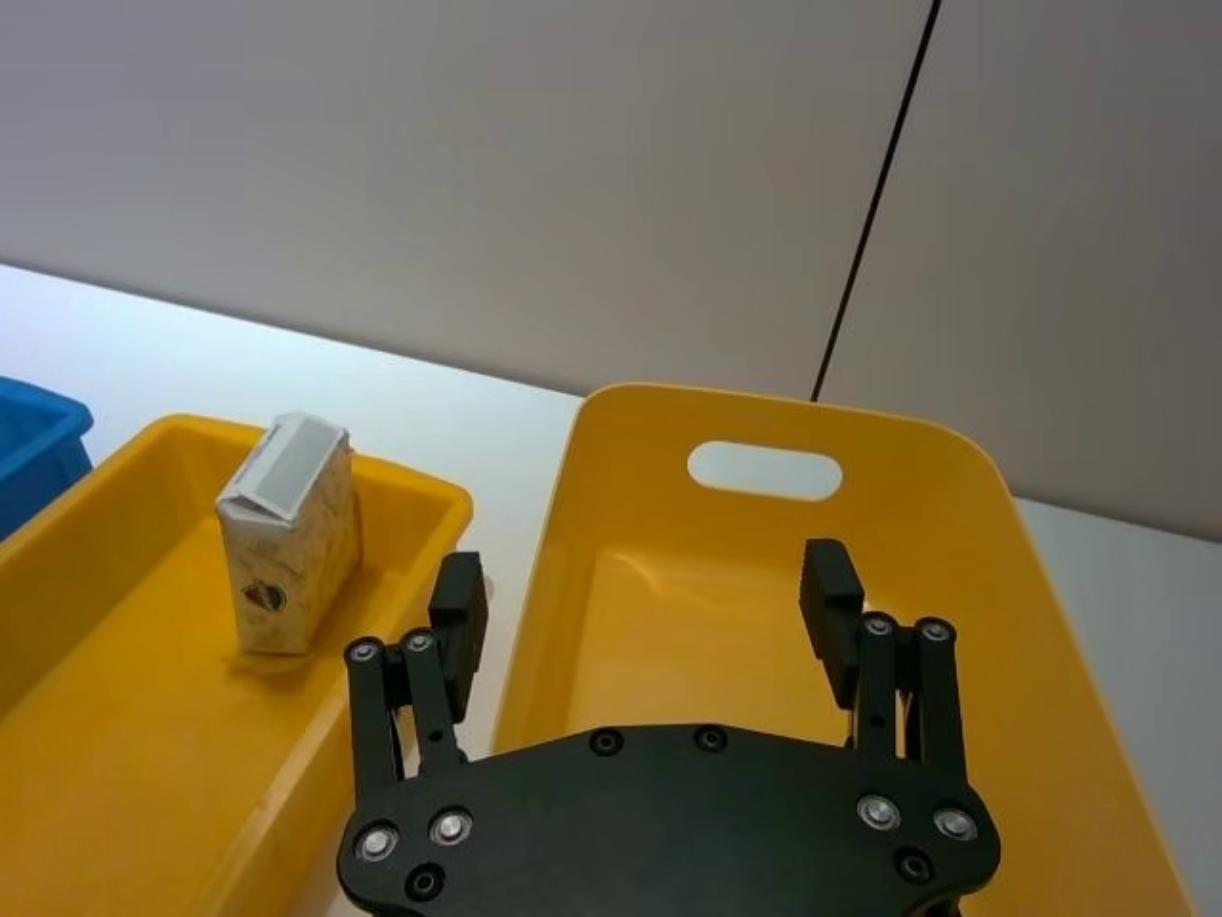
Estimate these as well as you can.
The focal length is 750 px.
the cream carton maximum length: 0.115 m
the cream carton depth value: 0.307 m
